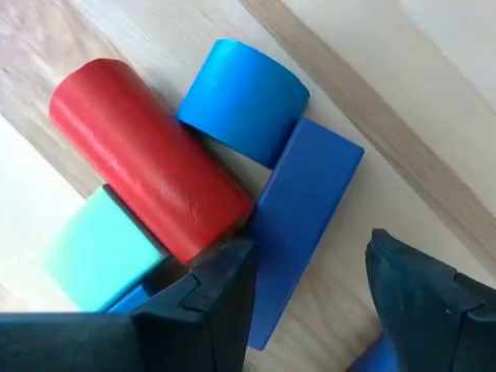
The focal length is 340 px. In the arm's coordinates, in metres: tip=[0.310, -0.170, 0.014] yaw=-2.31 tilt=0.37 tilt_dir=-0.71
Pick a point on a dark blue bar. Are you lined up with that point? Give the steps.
Dark blue bar: at (302, 221)
Spot straight below the gripper: (310, 247)
Offset right in the image ≈ -0.003 m
Offset up in the image ≈ 0.009 m
Image right, in the arm's axes = (cos(yaw), sin(yaw)) = (cos(-2.31), sin(-2.31)) = (-0.674, -0.739)
Image up, in the arm's axes = (-sin(yaw), cos(yaw)) = (0.739, -0.674)
Move = offset right * image right + offset up * image up = -0.003 * (-0.674, -0.739) + 0.009 * (0.739, -0.674) = (0.009, -0.004) m
Target = tip + move = (0.310, -0.170) + (0.009, -0.004) = (0.319, -0.174) m
Length of the move = sqrt(0.009^2 + (-0.004)^2) = 0.010 m
Lined up (within 0.02 m)? 0.010 < 0.02, so yes
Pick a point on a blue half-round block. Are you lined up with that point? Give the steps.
Blue half-round block: at (243, 98)
Spot straight below the gripper: (310, 247)
Offset right in the image ≈ -0.021 m
Offset up in the image ≈ 0.045 m
Image right, in the arm's axes = (cos(yaw), sin(yaw)) = (cos(-2.31), sin(-2.31)) = (-0.674, -0.739)
Image up, in the arm's axes = (-sin(yaw), cos(yaw)) = (0.739, -0.674)
Move = offset right * image right + offset up * image up = -0.021 * (-0.674, -0.739) + 0.045 * (0.739, -0.674) = (0.047, -0.015) m
Target = tip + move = (0.310, -0.170) + (0.047, -0.015) = (0.357, -0.185) m
Length of the move = sqrt(0.047^2 + (-0.015)^2) = 0.049 m
Lined up (within 0.02 m)? 0.049 >= 0.02, so no
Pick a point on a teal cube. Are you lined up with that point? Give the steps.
Teal cube: at (95, 253)
Spot straight below the gripper: (310, 247)
Offset right in the image ≈ -0.064 m
Offset up in the image ≈ 0.000 m
Image right, in the arm's axes = (cos(yaw), sin(yaw)) = (cos(-2.31), sin(-2.31)) = (-0.674, -0.739)
Image up, in the arm's axes = (-sin(yaw), cos(yaw)) = (0.739, -0.674)
Move = offset right * image right + offset up * image up = -0.064 * (-0.674, -0.739) + 0.000 * (0.739, -0.674) = (0.043, 0.047) m
Target = tip + move = (0.310, -0.170) + (0.043, 0.047) = (0.353, -0.123) m
Length of the move = sqrt(0.043^2 + 0.047^2) = 0.064 m
Lined up (within 0.02 m)? 0.064 >= 0.02, so no
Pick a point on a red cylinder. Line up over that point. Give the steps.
Red cylinder: at (147, 171)
Spot straight below the gripper: (310, 247)
Offset right in the image ≈ -0.046 m
Offset up in the image ≈ 0.023 m
Image right, in the arm's axes = (cos(yaw), sin(yaw)) = (cos(-2.31), sin(-2.31)) = (-0.674, -0.739)
Image up, in the arm's axes = (-sin(yaw), cos(yaw)) = (0.739, -0.674)
Move = offset right * image right + offset up * image up = -0.046 * (-0.674, -0.739) + 0.023 * (0.739, -0.674) = (0.048, 0.018) m
Target = tip + move = (0.310, -0.170) + (0.048, 0.018) = (0.358, -0.152) m
Length of the move = sqrt(0.048^2 + 0.018^2) = 0.051 m
Lined up before moving (within 0.02 m)? 0.051 >= 0.02, so no
